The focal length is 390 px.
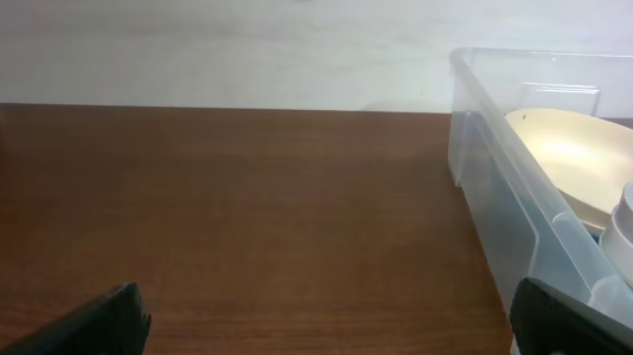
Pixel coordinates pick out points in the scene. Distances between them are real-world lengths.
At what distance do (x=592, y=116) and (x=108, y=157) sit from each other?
58.1 centimetres

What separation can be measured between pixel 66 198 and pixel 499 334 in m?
0.440

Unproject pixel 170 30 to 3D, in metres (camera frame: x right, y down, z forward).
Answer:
(-0.219, -0.222, 0.579)

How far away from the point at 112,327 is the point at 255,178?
37.6 centimetres

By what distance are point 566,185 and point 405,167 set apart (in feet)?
0.571

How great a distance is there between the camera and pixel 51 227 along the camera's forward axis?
0.386 m

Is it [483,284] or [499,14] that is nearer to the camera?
[483,284]

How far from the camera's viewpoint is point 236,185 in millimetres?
446

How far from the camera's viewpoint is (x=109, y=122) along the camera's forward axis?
590 mm

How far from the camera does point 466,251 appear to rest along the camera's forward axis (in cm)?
35.4

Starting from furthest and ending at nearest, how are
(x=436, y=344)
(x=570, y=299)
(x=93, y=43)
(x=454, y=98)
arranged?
1. (x=93, y=43)
2. (x=454, y=98)
3. (x=436, y=344)
4. (x=570, y=299)

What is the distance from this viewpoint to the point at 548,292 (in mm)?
81

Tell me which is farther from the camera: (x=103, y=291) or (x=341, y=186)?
(x=341, y=186)

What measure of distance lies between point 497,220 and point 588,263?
14.9 cm

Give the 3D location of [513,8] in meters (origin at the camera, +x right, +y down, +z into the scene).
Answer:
(0.283, -0.242, 0.528)

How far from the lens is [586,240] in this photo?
168mm

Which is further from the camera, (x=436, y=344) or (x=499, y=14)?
(x=499, y=14)

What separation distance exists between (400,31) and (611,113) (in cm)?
29.3

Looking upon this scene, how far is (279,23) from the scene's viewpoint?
0.563 m

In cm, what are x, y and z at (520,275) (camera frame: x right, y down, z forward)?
(14.0, 6.7, 25.8)

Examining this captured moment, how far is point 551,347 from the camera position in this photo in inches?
3.14

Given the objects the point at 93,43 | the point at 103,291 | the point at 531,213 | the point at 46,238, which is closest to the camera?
the point at 531,213

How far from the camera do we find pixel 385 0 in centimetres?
53.5
